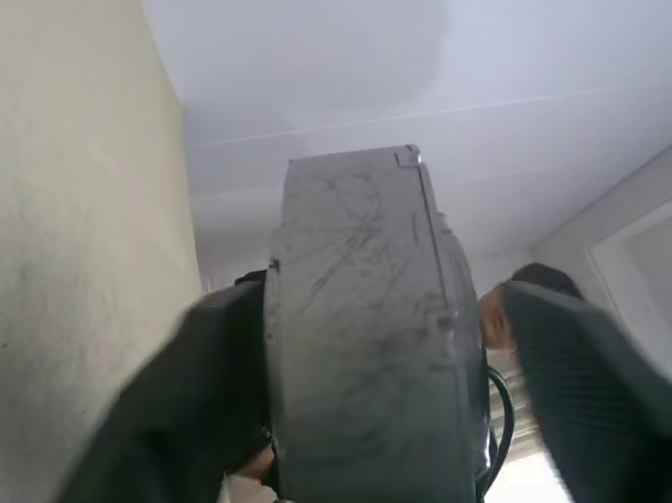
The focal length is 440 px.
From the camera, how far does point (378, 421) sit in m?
0.067

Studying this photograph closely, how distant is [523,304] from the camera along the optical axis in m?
0.090

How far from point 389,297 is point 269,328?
2.1 centimetres

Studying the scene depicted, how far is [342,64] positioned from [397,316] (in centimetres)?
82.6

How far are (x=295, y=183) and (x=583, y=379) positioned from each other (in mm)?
64

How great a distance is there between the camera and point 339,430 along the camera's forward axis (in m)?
0.067

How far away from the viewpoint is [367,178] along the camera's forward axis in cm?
9.4

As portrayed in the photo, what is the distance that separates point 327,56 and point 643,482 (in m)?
0.838

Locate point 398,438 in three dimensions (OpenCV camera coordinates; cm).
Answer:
(1.0, 2.9, 6.6)

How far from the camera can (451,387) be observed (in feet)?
0.222

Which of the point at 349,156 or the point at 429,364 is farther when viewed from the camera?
the point at 349,156

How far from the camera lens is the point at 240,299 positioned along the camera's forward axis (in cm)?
8.5

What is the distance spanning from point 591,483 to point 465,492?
0.067 ft

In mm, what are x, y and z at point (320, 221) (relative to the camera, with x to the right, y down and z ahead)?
(-3, -6, 86)

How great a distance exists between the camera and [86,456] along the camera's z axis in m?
0.063

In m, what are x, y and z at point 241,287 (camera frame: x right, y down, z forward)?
(-0.020, 0.008, 0.091)

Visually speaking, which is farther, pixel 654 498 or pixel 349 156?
pixel 349 156

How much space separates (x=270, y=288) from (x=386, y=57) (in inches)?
32.85

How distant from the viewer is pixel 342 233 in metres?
0.084

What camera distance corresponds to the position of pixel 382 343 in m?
0.070
